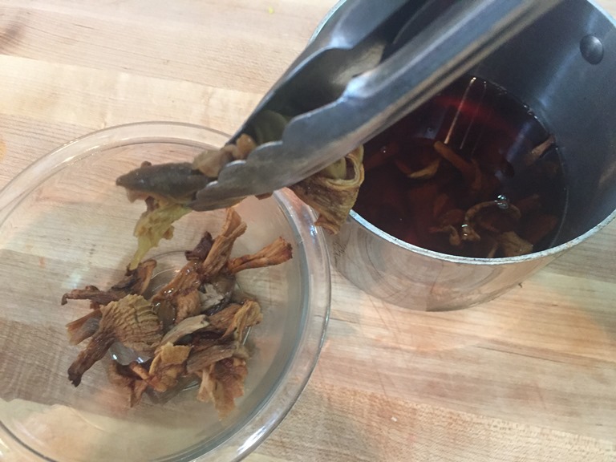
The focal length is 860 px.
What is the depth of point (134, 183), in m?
0.284
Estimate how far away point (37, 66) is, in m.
0.416
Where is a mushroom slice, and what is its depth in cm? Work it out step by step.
Pixel: (116, 289)
Edges: (62, 304), (156, 266)
Apparent size = sqrt((156 - 62)^2 + (304 - 266)^2) = 101 px
Actual size ≈ 4.2 cm
Depth = focal length * actual size / apparent size = 860 * 4.2 / 101 = 35.8 cm
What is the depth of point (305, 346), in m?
0.322
